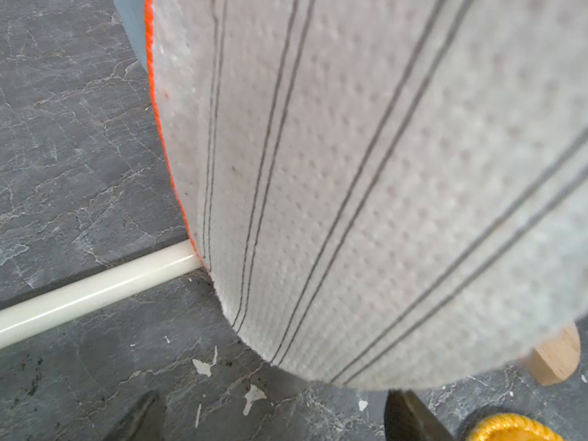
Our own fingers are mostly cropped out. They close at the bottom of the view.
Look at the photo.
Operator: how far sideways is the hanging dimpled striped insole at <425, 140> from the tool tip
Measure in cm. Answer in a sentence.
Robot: The horizontal offset in the image from the tool tip to the hanging dimpled striped insole at <425, 140> is 1.8 centimetres right.
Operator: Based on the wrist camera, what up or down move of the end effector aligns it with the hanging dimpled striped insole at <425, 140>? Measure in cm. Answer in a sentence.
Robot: The vertical component of the hanging dimpled striped insole at <425, 140>'s offset from the gripper axis, in the wrist image, is 7.7 centimetres up.
